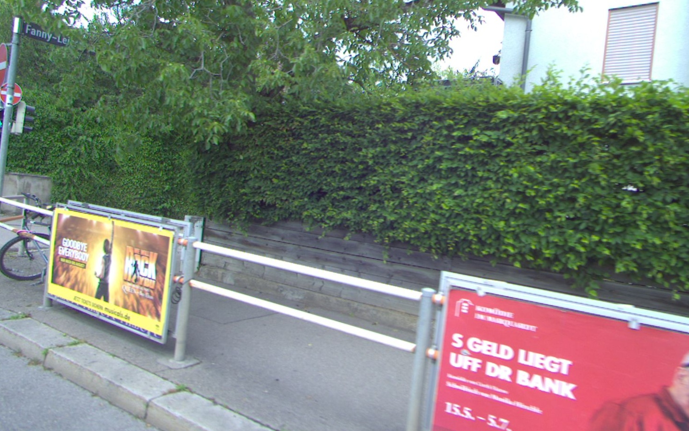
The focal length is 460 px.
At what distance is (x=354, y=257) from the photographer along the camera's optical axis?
19.7ft

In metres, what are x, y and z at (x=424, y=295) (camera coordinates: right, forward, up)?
(0.94, 5.39, -0.90)

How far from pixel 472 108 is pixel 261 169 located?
3.01 m

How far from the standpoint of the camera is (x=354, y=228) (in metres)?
5.67

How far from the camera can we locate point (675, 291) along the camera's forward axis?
4.07 metres

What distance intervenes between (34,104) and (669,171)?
1635 cm

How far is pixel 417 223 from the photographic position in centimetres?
517

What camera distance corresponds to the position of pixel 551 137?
14.5 ft

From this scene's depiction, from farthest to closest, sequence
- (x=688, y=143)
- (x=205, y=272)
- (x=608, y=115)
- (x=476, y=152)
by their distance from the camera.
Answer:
(x=205, y=272), (x=476, y=152), (x=608, y=115), (x=688, y=143)

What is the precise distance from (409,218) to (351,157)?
3.34 feet

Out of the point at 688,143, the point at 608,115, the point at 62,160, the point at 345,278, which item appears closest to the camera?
the point at 688,143

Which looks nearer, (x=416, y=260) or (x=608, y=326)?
(x=608, y=326)

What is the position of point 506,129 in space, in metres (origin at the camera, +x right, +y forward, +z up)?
(1.70, 4.76, 0.87)

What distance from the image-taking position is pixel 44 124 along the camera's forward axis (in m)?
14.5

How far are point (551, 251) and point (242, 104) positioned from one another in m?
3.50

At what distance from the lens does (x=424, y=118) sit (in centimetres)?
506

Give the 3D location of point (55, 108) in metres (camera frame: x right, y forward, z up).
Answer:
(-8.74, 14.74, 3.13)

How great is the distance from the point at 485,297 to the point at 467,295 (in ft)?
0.65

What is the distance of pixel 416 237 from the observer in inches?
204

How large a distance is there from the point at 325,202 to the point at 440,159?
5.21 ft

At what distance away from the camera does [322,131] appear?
585cm

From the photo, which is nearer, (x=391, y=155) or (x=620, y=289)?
(x=620, y=289)

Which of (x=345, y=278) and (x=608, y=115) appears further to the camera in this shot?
(x=345, y=278)
